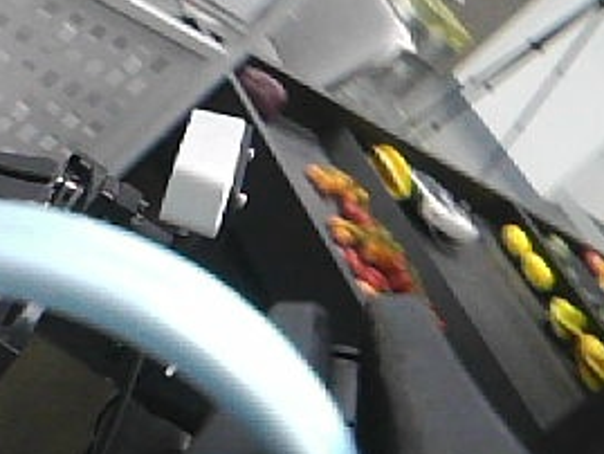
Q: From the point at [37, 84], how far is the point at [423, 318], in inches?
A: The distance is about 47.8 in.
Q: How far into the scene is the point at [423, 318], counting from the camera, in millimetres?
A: Looks like 109 mm.
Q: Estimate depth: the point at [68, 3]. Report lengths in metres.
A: Roughly 1.182 m.
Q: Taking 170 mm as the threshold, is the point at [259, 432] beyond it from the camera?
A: Nope.
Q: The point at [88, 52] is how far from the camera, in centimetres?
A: The depth is 125.8 cm.
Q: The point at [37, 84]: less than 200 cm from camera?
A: Yep.
